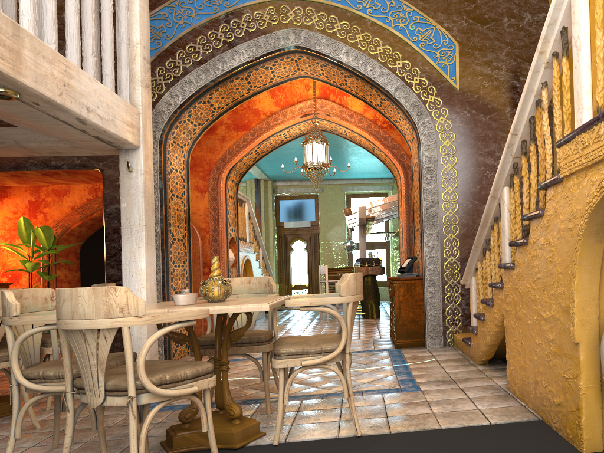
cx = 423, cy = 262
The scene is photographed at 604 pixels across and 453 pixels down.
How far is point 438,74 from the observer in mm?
7419

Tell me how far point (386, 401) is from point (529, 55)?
18.6 ft

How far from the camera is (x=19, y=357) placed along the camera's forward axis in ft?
13.6

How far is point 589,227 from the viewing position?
9.65ft

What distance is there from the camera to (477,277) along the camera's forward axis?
20.1 ft

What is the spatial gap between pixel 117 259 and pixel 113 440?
12.6ft

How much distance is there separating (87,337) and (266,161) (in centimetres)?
1272

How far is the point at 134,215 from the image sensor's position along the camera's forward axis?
16.0 ft

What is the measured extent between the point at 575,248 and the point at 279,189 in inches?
633

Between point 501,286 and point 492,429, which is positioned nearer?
point 492,429

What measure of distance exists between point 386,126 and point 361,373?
6.30 m

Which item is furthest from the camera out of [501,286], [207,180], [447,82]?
[207,180]

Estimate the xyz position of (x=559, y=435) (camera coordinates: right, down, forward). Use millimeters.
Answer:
(962, 1191, 3470)

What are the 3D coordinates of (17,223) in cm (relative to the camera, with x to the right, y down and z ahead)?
(-729, -71, 903)

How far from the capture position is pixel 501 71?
7535 millimetres

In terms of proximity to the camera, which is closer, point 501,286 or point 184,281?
point 501,286

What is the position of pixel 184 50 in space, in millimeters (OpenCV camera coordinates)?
(-3368, -2945, 6978)

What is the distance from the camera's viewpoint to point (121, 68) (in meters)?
4.65

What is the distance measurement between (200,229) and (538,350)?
8288mm

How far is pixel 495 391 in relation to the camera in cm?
467

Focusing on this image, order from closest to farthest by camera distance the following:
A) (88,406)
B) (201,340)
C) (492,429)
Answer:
(88,406) < (492,429) < (201,340)

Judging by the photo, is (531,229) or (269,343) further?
(269,343)

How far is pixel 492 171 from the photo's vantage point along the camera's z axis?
7.50 metres
